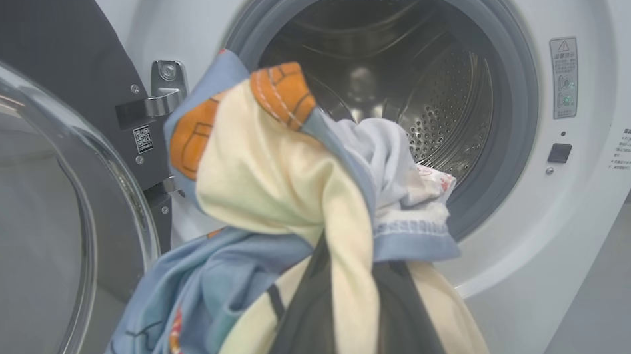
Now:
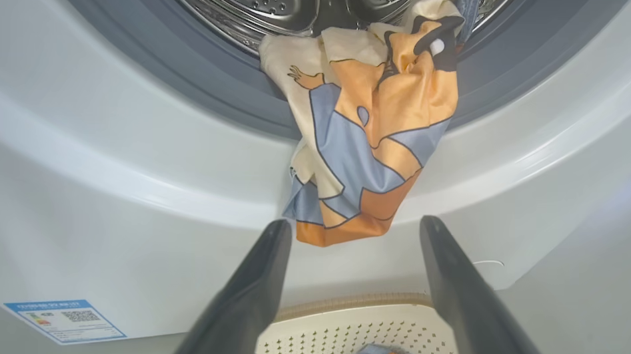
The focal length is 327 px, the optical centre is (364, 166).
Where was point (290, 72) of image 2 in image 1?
hidden
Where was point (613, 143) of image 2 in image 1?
[545, 268]
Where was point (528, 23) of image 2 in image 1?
[469, 195]
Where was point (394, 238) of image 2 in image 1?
hidden
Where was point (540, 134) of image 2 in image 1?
[491, 261]
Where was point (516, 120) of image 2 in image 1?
[470, 251]
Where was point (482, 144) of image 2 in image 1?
[451, 266]
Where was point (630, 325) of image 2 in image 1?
out of view
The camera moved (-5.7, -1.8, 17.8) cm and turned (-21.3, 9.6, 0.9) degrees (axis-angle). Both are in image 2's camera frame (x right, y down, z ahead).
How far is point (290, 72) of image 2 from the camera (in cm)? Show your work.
Match in image 1: hidden, so can't triangulate
Depth by eye ≈ 22.5 cm
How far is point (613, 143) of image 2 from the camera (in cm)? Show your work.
Match in image 1: (545, 268)
Lens distortion: small
Without the rotation = (545, 268) rotated by (21.3, -9.6, -0.9) degrees = (474, 138)
Shift in x = 474 - 613 = -139 px
Pixels from centre = 474 - 364 = 110 px
Depth = (focal length × move right - pixels from centre × move ahead) / shift = (327 × (-5.7) - 110 × 17.8) / (-139) = (-1863.9 - 1958) / (-139) = -3821.9 / (-139) = 27.5 cm
